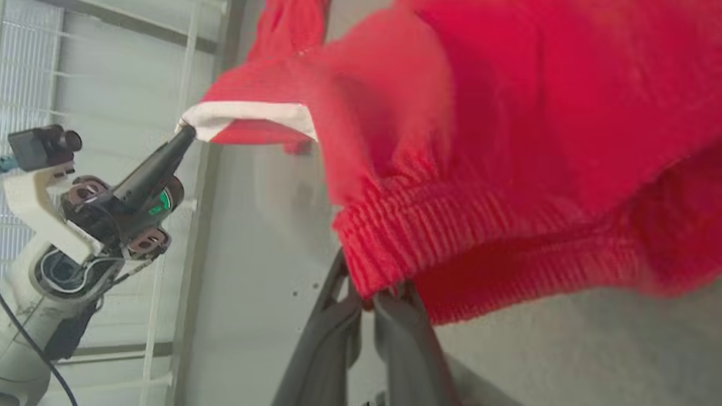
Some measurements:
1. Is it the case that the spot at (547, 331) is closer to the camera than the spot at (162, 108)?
yep
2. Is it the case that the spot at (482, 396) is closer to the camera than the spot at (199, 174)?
yep
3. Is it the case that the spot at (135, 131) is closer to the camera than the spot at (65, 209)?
nope
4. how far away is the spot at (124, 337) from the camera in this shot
Around 1.75 m.
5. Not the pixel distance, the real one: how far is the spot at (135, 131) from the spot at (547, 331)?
The distance is about 1.87 m.
